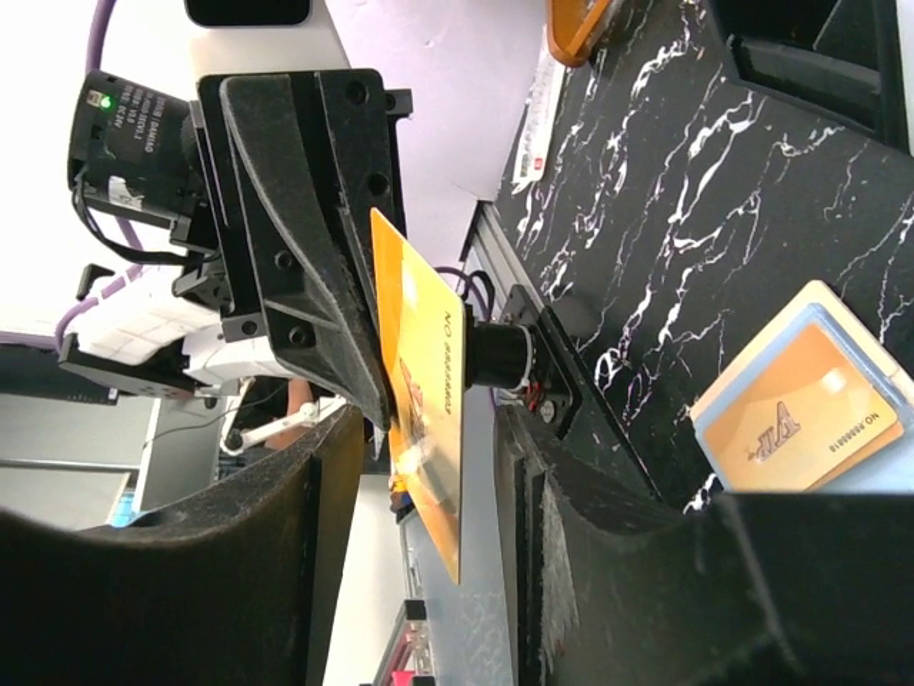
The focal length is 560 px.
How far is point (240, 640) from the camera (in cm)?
6.4
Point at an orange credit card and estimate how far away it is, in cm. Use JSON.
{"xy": [810, 418], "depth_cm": 24.4}
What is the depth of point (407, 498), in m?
0.910
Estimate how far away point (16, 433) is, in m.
2.674
